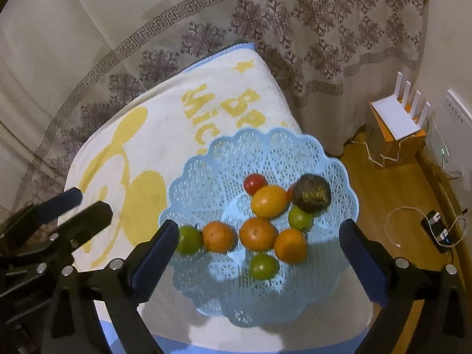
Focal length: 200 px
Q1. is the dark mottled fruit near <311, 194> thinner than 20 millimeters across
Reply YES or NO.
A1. NO

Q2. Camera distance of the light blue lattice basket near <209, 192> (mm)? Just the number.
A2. 255

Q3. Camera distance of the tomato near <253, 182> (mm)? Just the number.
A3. 238

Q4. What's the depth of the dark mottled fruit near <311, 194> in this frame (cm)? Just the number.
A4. 18.3

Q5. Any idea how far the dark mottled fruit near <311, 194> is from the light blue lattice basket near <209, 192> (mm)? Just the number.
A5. 134

